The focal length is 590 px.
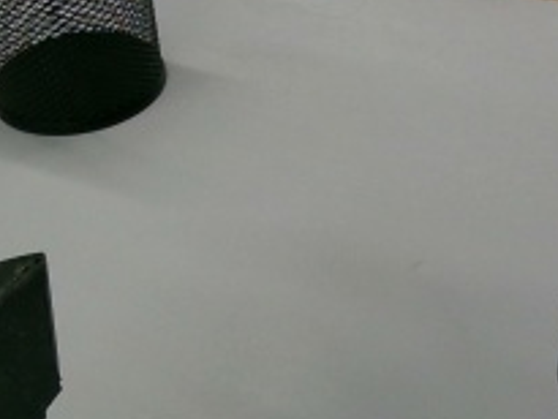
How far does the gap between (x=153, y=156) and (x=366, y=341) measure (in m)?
0.12

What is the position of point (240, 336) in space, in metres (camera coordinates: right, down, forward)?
(-0.012, 0.039, 0.179)

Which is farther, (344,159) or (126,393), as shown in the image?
(344,159)

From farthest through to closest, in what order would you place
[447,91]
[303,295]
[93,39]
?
[447,91]
[93,39]
[303,295]

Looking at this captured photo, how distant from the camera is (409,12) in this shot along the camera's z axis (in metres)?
0.34

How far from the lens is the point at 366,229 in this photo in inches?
8.33

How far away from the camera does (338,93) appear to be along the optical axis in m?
0.28

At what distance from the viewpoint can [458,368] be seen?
170 mm

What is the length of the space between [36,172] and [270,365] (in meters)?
0.13

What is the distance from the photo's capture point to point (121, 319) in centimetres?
18.4

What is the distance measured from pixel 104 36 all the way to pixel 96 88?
22mm

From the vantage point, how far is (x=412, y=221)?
8.43 inches

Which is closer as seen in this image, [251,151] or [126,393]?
[126,393]

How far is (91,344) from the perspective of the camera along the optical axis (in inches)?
6.99

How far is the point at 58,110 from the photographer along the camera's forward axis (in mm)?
250

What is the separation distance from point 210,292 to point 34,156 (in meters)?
0.11

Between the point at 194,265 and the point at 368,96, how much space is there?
0.12 m

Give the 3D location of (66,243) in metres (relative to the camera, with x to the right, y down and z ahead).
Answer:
(-0.076, 0.012, 0.209)

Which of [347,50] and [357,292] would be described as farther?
[347,50]

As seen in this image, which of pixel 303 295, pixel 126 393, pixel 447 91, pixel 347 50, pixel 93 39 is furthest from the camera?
pixel 347 50

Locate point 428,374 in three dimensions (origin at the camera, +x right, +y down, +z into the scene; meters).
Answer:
(0.043, 0.047, 0.169)

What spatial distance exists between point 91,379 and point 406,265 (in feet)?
0.35

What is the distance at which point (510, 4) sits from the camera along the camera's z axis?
13.32 inches
